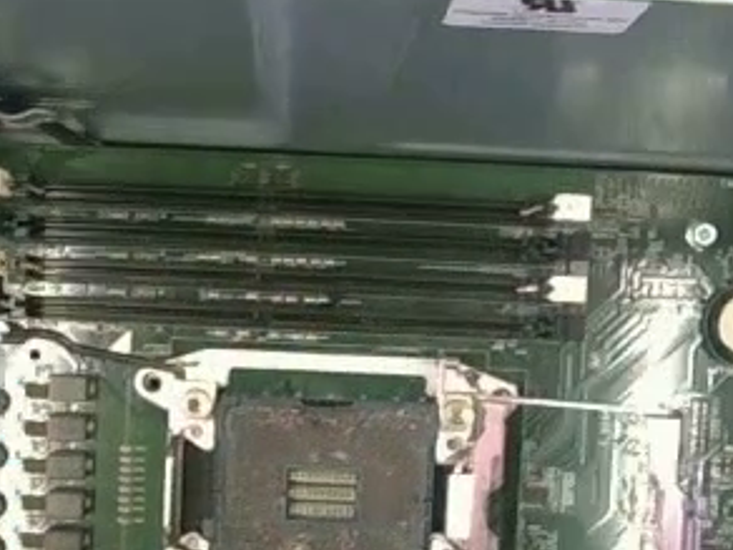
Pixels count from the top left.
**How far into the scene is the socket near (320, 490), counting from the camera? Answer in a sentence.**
Looking through the camera, the socket near (320, 490) is about 26.4 centimeters away.

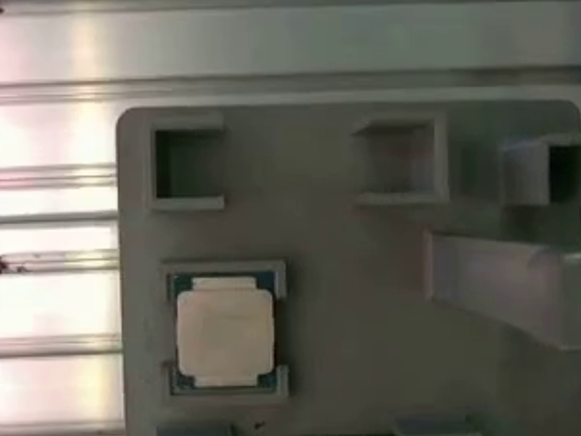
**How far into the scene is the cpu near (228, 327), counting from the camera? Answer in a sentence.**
Looking through the camera, the cpu near (228, 327) is about 33.7 centimeters away.

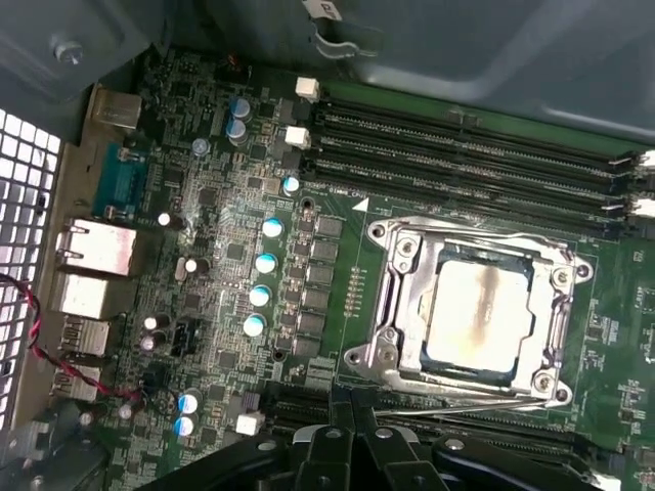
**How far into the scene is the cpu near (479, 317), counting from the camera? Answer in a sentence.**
Looking through the camera, the cpu near (479, 317) is about 17.3 centimeters away.

